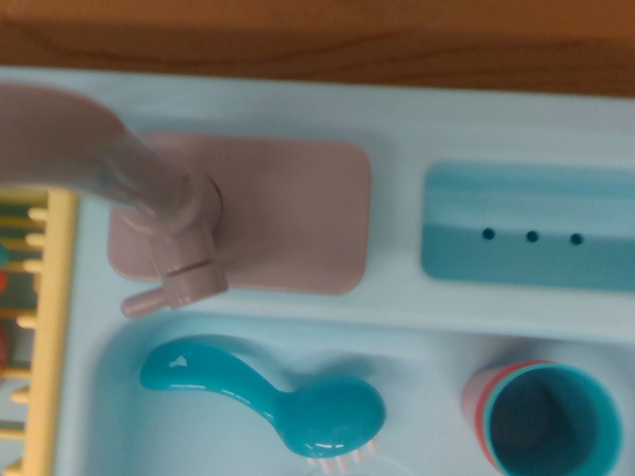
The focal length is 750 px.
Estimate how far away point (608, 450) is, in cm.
23.8
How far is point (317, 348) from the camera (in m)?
0.311
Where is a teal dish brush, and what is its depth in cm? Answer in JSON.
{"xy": [331, 419], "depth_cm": 27.9}
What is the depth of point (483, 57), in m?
0.355
